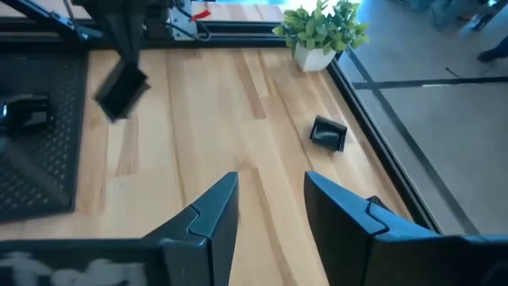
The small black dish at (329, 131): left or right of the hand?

Right.

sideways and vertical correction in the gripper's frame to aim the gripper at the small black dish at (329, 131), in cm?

The gripper should go 12.8 centimeters right and 9.4 centimeters down.

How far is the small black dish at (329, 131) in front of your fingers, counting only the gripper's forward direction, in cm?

Around 35.3 centimeters to go.

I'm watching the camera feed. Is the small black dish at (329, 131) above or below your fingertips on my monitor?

In the frame, the small black dish at (329, 131) is above the fingertips.

